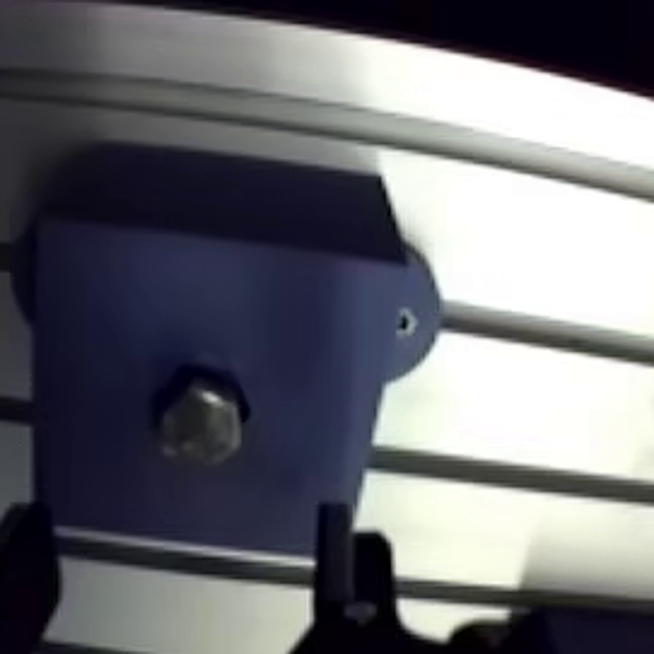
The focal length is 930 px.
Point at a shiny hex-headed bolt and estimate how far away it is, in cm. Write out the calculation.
Pixel: (201, 413)
Endpoints: (202, 372), (202, 464)
Size in the image = 464 - 372 = 92 px
True size ~ 2.0 cm
Distance from the camera = focal length * true size / size in the image = 930 * 2.0 / 92 = 20.2 cm
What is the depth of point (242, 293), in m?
0.18
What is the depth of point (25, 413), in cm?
27.5
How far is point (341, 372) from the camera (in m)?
0.19
